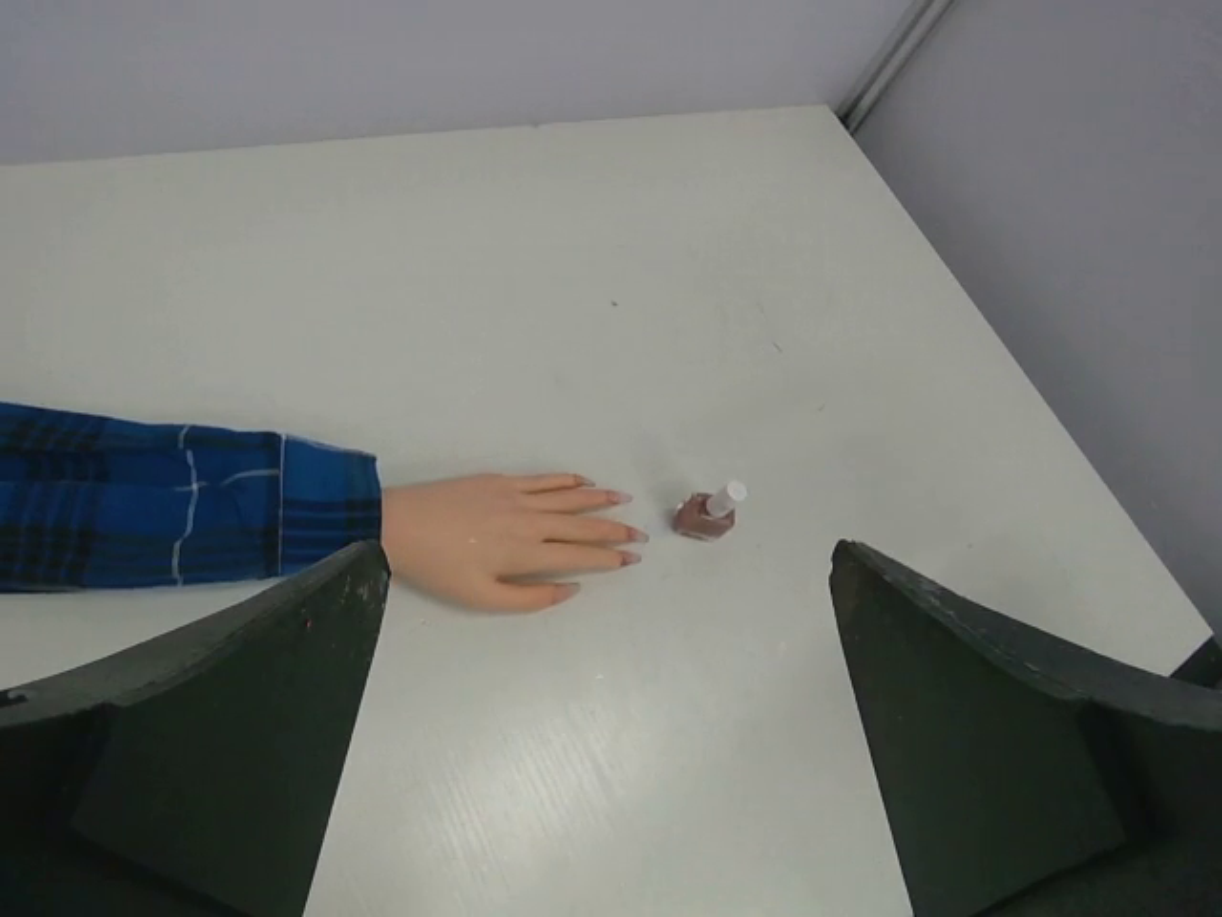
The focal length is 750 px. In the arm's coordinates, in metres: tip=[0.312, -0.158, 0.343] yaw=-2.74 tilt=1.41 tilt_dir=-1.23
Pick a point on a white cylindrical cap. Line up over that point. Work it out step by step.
White cylindrical cap: at (732, 495)
Spot straight below the gripper: (412, 772)
Offset right in the picture ≈ 0.183 m
Offset up in the picture ≈ 0.177 m
Picture right, in the arm's axes = (cos(yaw), sin(yaw)) = (cos(-2.74), sin(-2.74)) = (-0.920, -0.391)
Picture up, in the arm's axes = (-sin(yaw), cos(yaw)) = (0.391, -0.920)
Move = offset right * picture right + offset up * picture up = 0.183 * (-0.920, -0.391) + 0.177 * (0.391, -0.920) = (-0.099, -0.234) m
Goal = tip + move = (0.312, -0.158) + (-0.099, -0.234) = (0.213, -0.392) m
Length of the move = sqrt((-0.099)^2 + (-0.234)^2) = 0.254 m
Lined up before moving (within 0.02 m)? 0.254 >= 0.02, so no
